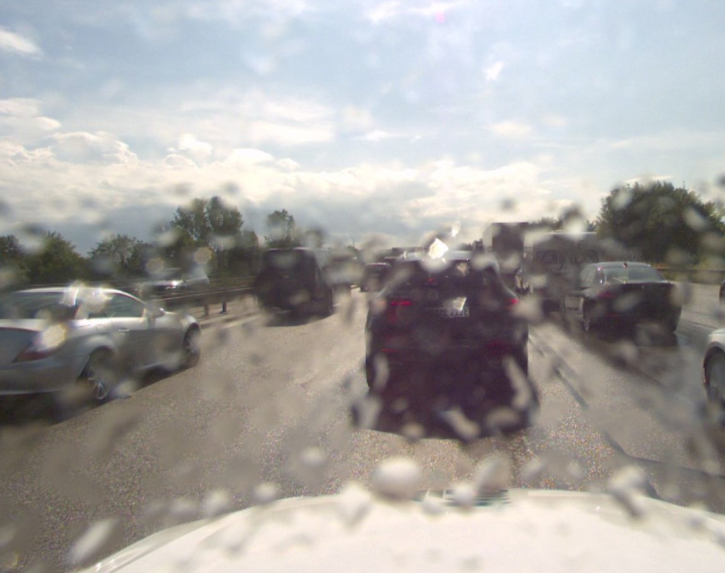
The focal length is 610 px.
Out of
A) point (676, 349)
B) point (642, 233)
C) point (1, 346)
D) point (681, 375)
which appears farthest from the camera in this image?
point (642, 233)

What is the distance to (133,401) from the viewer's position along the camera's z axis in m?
7.29

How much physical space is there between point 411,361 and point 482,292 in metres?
1.03

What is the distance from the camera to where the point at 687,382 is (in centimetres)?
709

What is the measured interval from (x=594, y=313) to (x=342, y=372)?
18.9ft

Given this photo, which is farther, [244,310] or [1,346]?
[244,310]

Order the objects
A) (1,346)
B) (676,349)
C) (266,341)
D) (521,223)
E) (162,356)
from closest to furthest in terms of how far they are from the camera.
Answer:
(1,346) < (162,356) < (676,349) < (266,341) < (521,223)

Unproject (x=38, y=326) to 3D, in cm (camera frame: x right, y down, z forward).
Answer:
(-311, 37, 655)

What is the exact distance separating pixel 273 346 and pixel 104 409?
193 inches

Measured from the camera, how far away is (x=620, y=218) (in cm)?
5634

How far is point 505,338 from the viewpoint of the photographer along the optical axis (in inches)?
249

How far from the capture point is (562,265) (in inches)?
742

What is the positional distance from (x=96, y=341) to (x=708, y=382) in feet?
21.0

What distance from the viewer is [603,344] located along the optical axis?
33.9 feet

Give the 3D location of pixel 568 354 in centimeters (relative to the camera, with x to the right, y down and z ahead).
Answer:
(329, 107, 935)

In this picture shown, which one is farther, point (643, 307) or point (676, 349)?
point (643, 307)

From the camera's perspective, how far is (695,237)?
46.0m

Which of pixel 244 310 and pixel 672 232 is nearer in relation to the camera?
pixel 244 310

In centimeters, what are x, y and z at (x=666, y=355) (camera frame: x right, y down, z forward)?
(464, 105, 878)

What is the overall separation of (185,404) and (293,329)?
7.23 m

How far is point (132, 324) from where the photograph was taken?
7989 millimetres

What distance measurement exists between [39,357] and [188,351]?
3096 mm

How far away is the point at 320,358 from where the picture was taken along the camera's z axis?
1009 centimetres
